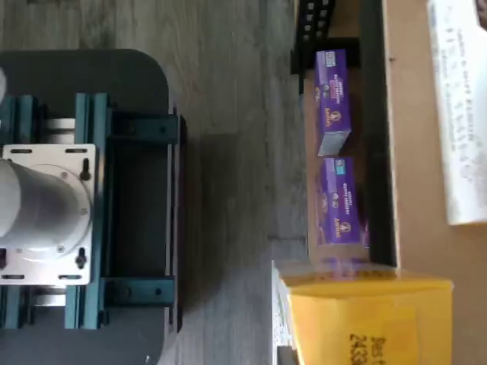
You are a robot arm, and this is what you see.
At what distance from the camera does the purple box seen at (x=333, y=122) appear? 0.754 m
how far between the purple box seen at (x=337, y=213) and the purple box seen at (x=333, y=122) 0.151 m
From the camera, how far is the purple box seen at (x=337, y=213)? 0.731 m
